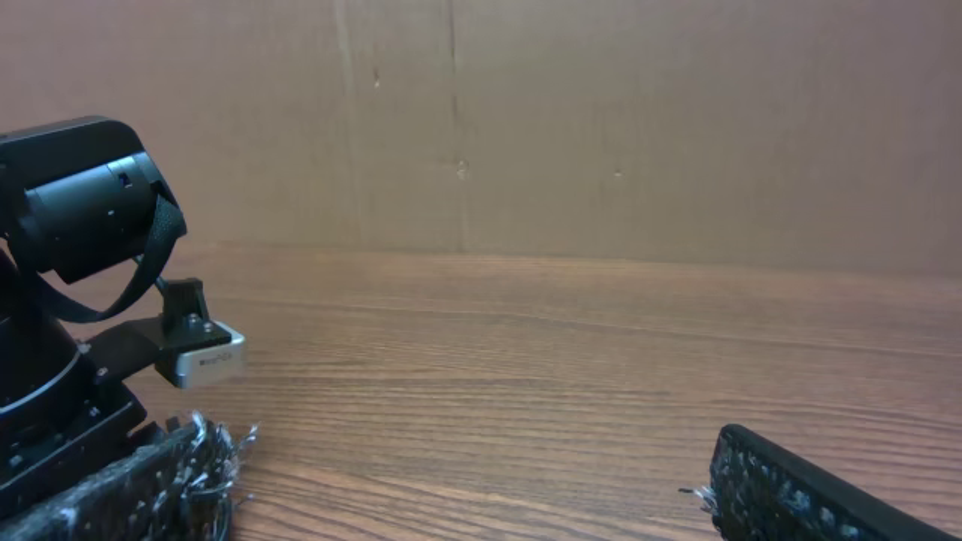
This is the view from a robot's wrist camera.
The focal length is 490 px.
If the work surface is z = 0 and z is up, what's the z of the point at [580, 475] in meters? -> Around 0.000 m.
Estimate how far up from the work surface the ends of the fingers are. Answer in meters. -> Around 0.188 m.
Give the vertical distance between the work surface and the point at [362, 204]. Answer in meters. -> Around 0.063 m.
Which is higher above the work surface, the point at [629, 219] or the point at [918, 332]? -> The point at [629, 219].
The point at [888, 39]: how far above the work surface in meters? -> Around 0.243 m.
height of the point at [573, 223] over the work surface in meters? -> Around 0.044 m.
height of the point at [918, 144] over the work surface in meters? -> Around 0.142 m.
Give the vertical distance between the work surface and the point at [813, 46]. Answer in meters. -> Around 0.239 m.
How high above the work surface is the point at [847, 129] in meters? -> Around 0.158 m.
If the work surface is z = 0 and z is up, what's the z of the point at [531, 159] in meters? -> Around 0.124 m.
